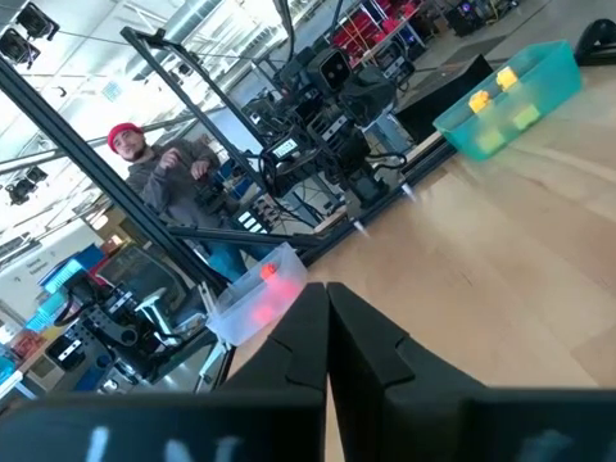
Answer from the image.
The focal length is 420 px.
From where this photo was taken, how far away is pixel (4, 179)? Answer in m. Leave out the unit. 4.172
From where this photo was taken, how far away is pixel (458, 135)? Answer in m. Leave out the unit. 0.622
From where this photo was taken, how far away is pixel (489, 443)? Answer in m. Leave out the unit. 0.037
From where this photo was taken, how far away is pixel (539, 339)? Answer in m. Leave out the unit. 0.312
From where this photo was taken, how far away is pixel (484, 72)? Answer in m. Leave out the unit. 2.471
